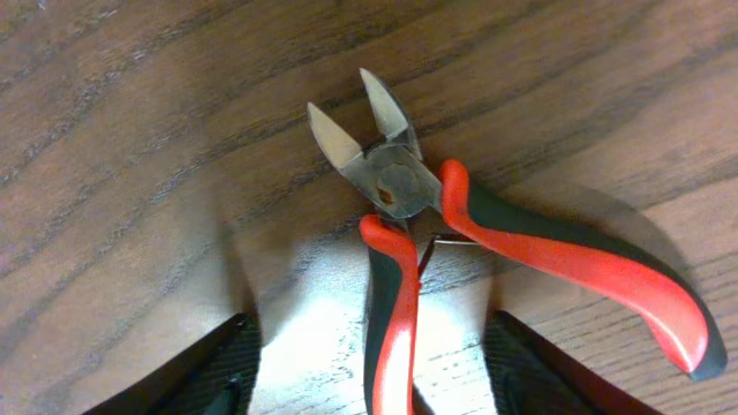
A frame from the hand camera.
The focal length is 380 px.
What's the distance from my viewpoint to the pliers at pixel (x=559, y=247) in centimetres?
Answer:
Estimated at 7.4 cm.
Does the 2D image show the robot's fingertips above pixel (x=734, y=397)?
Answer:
Yes.
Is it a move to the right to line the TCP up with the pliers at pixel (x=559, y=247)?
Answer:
Yes
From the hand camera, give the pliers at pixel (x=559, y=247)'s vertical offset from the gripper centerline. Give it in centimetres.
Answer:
Approximately 3.3 cm up.
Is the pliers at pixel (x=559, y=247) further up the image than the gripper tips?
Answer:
Yes.
